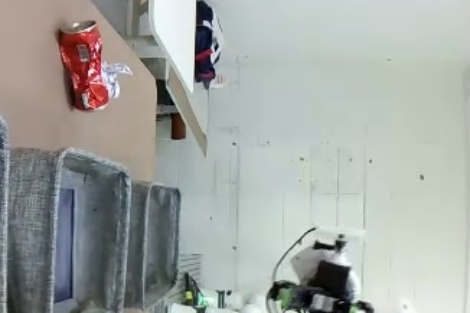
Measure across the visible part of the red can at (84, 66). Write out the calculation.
Physical span ≈ 4.9 cm
Opposite edges: (67, 69), (101, 64)
Span in pixels = √((101 − 67)² + (69 − 64)²) = 34 px
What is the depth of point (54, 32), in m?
0.663
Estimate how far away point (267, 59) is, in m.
3.468
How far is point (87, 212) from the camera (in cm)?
75.8
